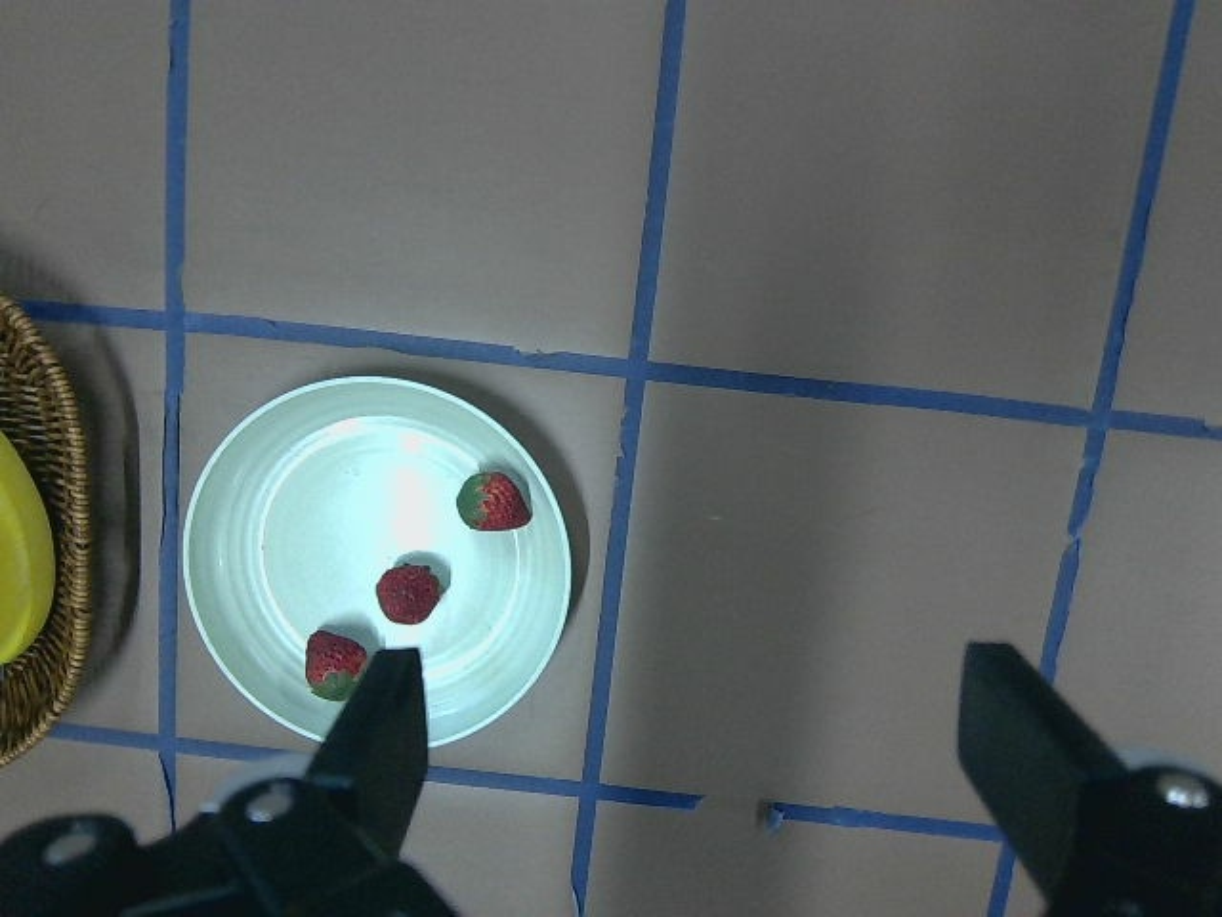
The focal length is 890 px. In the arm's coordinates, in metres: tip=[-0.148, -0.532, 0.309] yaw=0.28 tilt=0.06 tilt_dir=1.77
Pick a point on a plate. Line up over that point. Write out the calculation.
Plate: at (306, 535)
Where the gripper would land: (660, 442)
Gap right in the picture ~ -0.186 m
Gap up in the picture ~ -0.047 m
Picture right, in the arm's axes = (cos(yaw), sin(yaw)) = (cos(0.28), sin(0.28)) = (0.961, 0.276)
Picture up, in the arm's axes = (-sin(yaw), cos(yaw)) = (-0.276, 0.961)
Move = gap right * picture right + gap up * picture up = -0.186 * (0.961, 0.276) + (-0.047) * (-0.276, 0.961) = (-0.166, -0.097) m
New position = tip + move = (-0.148, -0.532) + (-0.166, -0.097) = (-0.314, -0.629) m
Distance to move = sqrt((-0.166)**2 + (-0.097)**2) = 0.192 m
Lined up already (within 0.02 m)? 0.192 >= 0.02, so no
